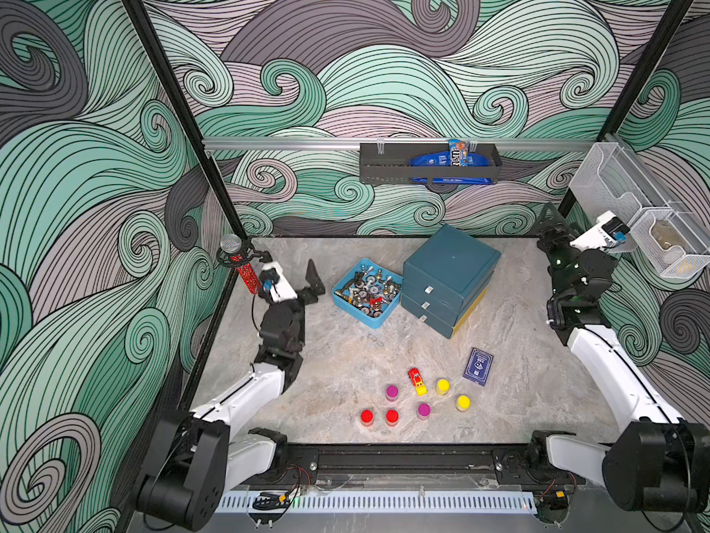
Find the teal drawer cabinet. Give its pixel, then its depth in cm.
(446, 280), 82.1 cm
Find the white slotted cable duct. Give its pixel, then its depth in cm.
(521, 503), 70.6 cm
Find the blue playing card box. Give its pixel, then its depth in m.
(478, 364), 0.891 m
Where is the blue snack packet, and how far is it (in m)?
(435, 157), 0.943 m
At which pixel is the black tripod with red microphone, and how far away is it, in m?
(234, 252), 0.840 m
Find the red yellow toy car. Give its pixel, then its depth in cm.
(415, 375), 86.7 cm
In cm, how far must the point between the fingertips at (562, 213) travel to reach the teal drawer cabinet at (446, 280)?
30.2
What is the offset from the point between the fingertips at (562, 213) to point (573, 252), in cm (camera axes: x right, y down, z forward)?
-2.1, 9.0, -7.9
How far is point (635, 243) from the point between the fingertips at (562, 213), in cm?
18.3
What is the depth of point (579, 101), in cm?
89.1
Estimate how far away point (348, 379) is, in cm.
88.8
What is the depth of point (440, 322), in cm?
92.0
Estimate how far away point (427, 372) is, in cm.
89.9
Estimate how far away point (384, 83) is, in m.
0.860
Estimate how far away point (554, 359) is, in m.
0.924
